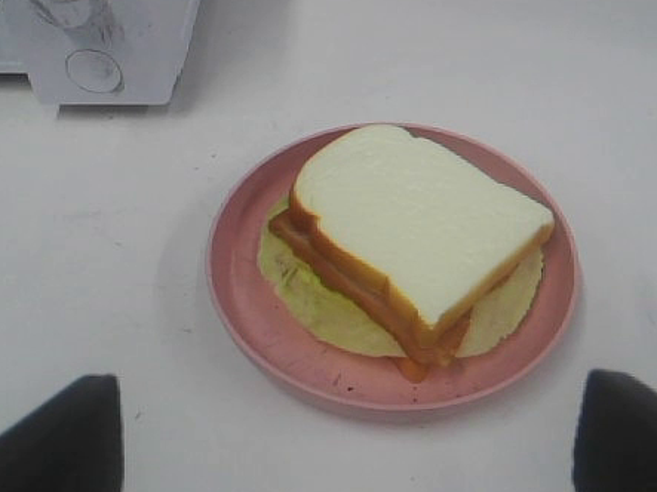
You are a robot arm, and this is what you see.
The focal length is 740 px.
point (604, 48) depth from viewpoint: 59.5 cm
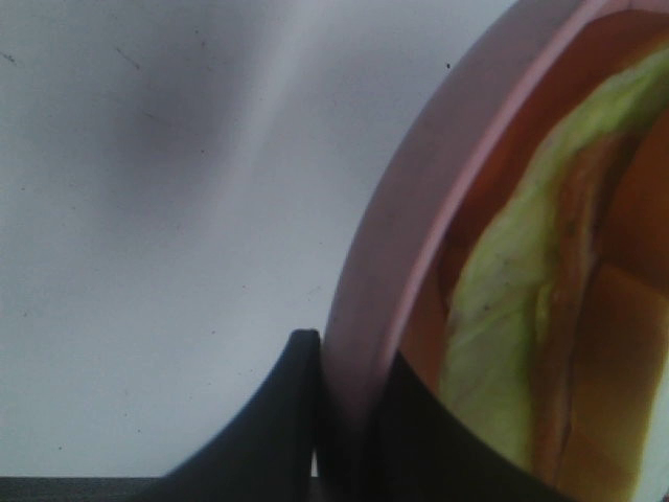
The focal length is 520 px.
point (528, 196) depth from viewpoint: 10.5 cm
